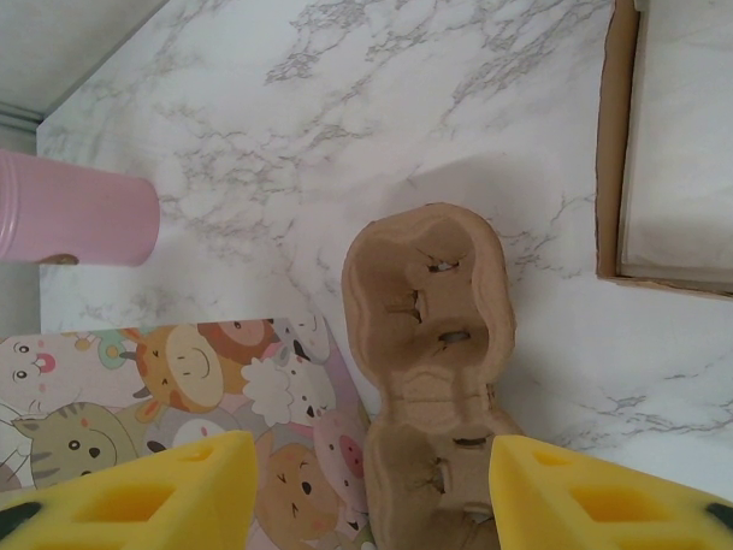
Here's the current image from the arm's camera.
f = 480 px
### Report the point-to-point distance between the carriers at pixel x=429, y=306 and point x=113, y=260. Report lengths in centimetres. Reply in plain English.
The distance separating the carriers at pixel x=429, y=306 and point x=113, y=260 is roughly 38.6 centimeters.

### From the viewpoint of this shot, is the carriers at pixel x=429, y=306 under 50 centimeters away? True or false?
true

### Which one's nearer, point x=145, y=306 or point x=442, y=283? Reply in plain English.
Of point x=145, y=306 and point x=442, y=283, nearest the camera position is point x=442, y=283.

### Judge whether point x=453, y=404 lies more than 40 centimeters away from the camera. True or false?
false

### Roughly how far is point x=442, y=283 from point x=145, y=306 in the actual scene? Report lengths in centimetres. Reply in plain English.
Measured point to point, point x=442, y=283 and point x=145, y=306 are 39.0 centimeters apart.

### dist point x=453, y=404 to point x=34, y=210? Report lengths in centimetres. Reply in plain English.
Measured in 3D, the distance from point x=453, y=404 to point x=34, y=210 is 42.1 centimeters.

